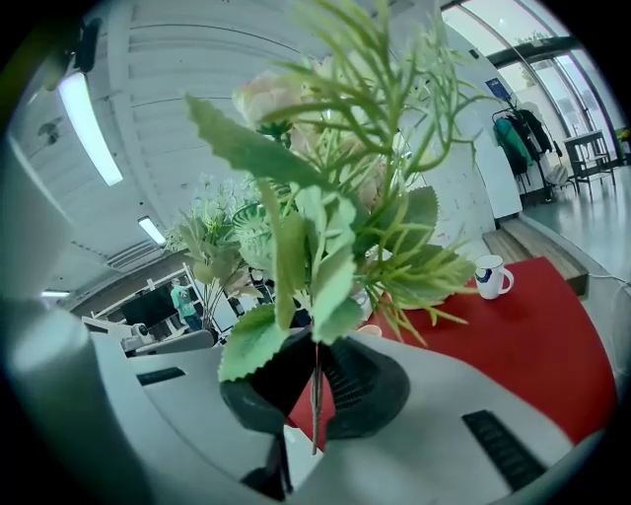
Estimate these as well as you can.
- Guess how far point (209,154) is from the lens.
A. 1.06 m B. 1.66 m
- B. 1.66 m
